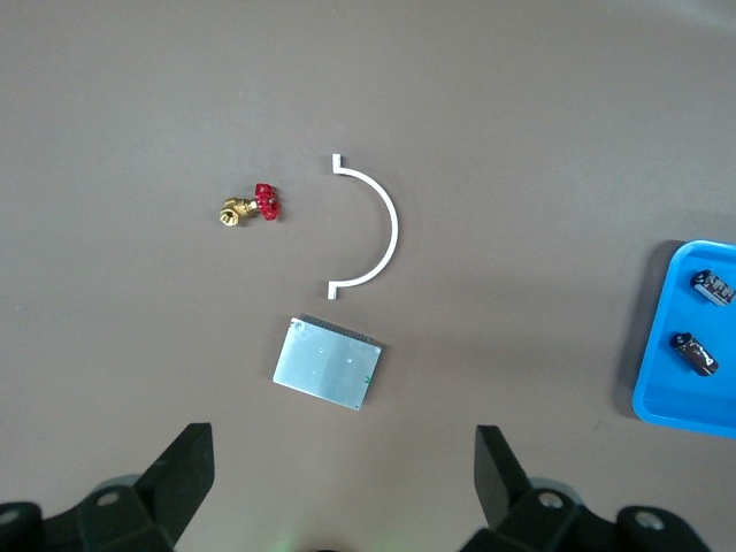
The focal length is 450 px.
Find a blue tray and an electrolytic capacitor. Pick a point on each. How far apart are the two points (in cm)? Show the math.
Blue tray: at (673, 397), depth ≈ 64.6 cm
Electrolytic capacitor: at (688, 347), depth ≈ 61.1 cm
Offset across the image ≈ 7.8 cm
Depth offset = 64.6 − 61.1 = 3.5 cm
Distance = √(offset across the image² + depth offset²) = √(7.8² + 3.5²) = 8.5 cm
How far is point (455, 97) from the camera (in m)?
0.597
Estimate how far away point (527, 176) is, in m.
0.609
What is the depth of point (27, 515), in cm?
9.7
